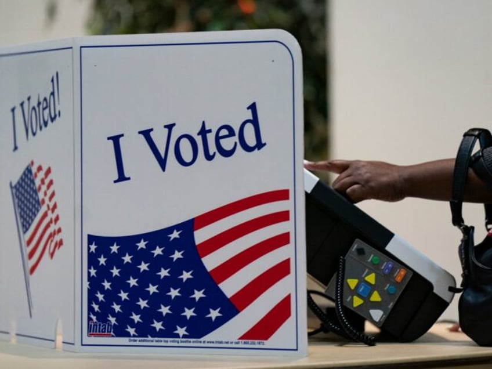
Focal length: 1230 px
* **the spot at (129, 127) ↔ the coiled cord seen at (340, 312) distance:** 1.6 ft
* **the coiled cord seen at (340, 312) z-depth:** 7.0 ft
* **camera-to-spot at (277, 149) distance:** 6.6 ft
* **viewer distance to the spot at (129, 127):** 6.8 ft
* **distance camera to the spot at (325, 221):** 7.2 ft
* **viewer distance to the spot at (16, 199):** 7.2 ft
* **spatial distance the spot at (277, 149) to the spot at (16, 199):** 1.7 ft
